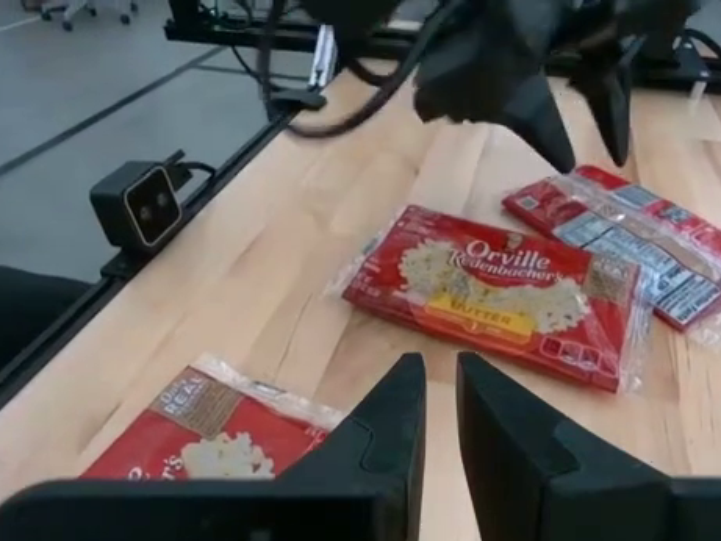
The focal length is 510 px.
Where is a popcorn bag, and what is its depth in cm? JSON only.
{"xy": [485, 286], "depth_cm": 31.2}
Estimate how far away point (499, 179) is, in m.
0.43
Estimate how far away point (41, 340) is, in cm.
28.5
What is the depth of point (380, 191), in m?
0.41
